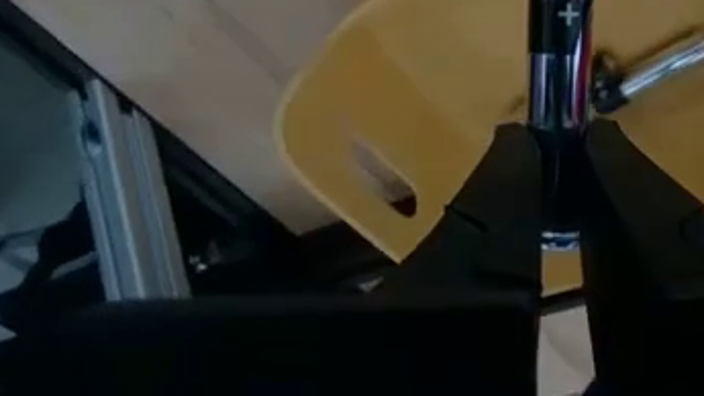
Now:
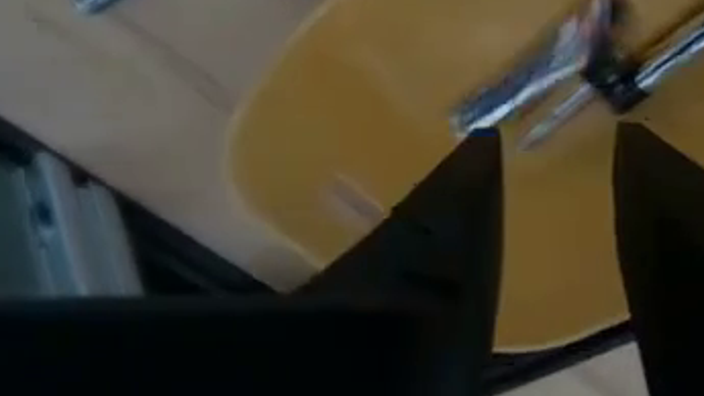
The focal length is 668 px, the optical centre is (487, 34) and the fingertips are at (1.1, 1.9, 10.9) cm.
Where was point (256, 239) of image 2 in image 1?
[278, 180]
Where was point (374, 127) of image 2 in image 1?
[394, 101]
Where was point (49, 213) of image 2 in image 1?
[98, 133]
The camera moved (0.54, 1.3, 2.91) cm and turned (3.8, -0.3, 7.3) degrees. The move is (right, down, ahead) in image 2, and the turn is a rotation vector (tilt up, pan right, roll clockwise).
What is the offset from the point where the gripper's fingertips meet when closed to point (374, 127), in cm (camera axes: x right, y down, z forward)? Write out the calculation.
Match in image 1: (394, 101)
Lens distortion: small
With the camera's turn undone = (394, 101) rotated by (-3.8, 0.3, -7.3) degrees = (409, 157)
Shift in x = 409 - 374 = 35 px
Pixels from centre = 409 - 487 = -78 px
Depth = (focal length * move right - pixels from centre * move ahead) / shift = (668 * 0.54 - (-78) * 2.91) / 35 = (360.72 - (-226.98)) / 35 = 587.7 / 35 = 16.8 cm
Right of the camera = (x - centre x) * depth / focal length = (374 - 487) * 16.8 / 668 = -2.8 cm
Down from the camera = (y - centre y) * depth / focal length = (127 - 34) * 16.8 / 668 = 2.3 cm
From the fingertips = (right, down, depth) - fingertips = (-2.8, 2.3, 16.8) - (1.1, 1.9, 10.9) = (-3.9, 0.4, 5.9) cm
Would closing now pinch that exact spot? no
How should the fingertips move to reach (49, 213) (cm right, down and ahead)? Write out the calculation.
Match in image 1: (98, 133)
Lens distortion: small
With the camera's turn undone = (98, 133) rotated by (-3.8, 0.3, -7.3) degrees = (116, 228)
Shift in x = 116 - 49 = 67 px
Pixels from centre = 116 - 487 = -371 px
Depth = (focal length * move right - pixels from centre * move ahead) / shift = (668 * 0.54 - (-371) * 2.91) / 67 = (360.72 - (-1079.61)) / 67 = 1440.33 / 67 = 21.5 cm
Right of the camera ~ -14.3 cm
Down from the camera ~ 5.8 cm
From the fingertips = (right, down, depth) - fingertips = (-14.3, 5.8, 21.5) - (1.1, 1.9, 10.9) = (-15.4, 3.9, 10.6) cm
Would closing now pinch that exact spot? no
